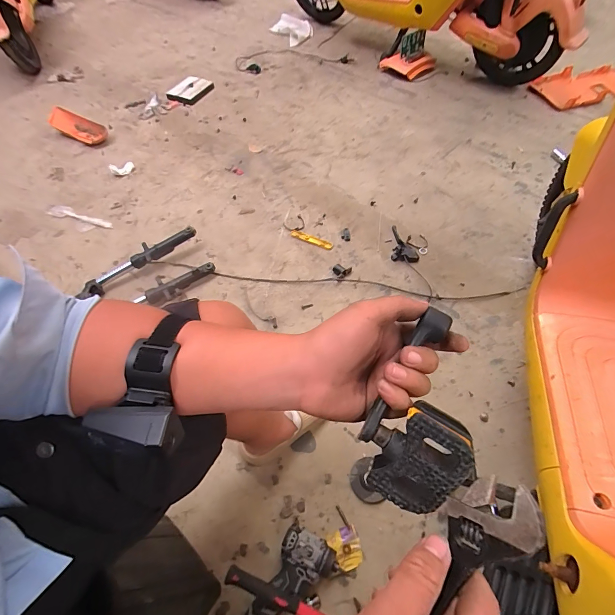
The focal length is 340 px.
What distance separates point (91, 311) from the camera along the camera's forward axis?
0.294 m

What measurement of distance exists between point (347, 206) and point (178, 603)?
1174mm

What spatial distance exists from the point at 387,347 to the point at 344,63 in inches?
88.89

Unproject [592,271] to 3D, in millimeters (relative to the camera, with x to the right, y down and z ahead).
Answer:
(508, -65, 600)

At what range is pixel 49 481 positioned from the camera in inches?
12.95

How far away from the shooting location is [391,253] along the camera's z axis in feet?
3.672

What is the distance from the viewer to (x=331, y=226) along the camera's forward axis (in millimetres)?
1217

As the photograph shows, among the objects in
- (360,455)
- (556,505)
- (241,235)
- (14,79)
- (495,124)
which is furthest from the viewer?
(14,79)

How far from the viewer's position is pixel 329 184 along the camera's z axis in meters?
1.339

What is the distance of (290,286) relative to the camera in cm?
108.7

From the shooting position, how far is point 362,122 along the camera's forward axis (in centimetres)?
161.4

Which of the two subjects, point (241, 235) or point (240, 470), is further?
point (241, 235)

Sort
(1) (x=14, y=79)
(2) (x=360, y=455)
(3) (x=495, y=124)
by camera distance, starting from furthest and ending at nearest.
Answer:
1. (1) (x=14, y=79)
2. (3) (x=495, y=124)
3. (2) (x=360, y=455)

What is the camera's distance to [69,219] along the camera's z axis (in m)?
1.269

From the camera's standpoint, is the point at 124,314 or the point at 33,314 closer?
the point at 33,314

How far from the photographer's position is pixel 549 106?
1.627 metres

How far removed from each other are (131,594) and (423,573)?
46.8cm

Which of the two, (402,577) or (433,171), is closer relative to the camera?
(402,577)

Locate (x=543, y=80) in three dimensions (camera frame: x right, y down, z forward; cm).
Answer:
(121.4, -116.6, 172.7)

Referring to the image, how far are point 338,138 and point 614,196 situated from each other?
124.6 centimetres

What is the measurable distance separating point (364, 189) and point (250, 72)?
46.43 inches

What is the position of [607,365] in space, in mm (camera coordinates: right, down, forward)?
(518, 101, 581)

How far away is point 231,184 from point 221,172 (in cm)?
8.1
